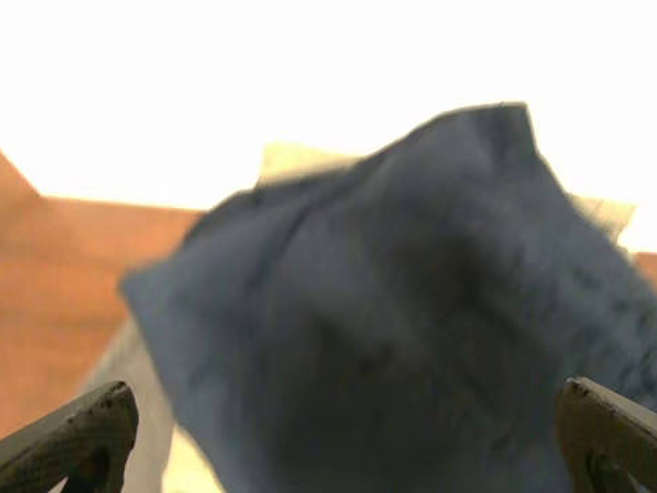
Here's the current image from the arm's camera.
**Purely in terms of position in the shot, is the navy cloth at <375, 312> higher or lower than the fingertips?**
Higher.

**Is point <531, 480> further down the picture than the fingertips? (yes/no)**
Yes.

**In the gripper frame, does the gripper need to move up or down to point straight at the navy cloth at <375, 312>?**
Down.

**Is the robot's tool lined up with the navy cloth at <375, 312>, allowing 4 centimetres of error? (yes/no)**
No.

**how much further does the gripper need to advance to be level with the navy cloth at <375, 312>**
126 millimetres forward.

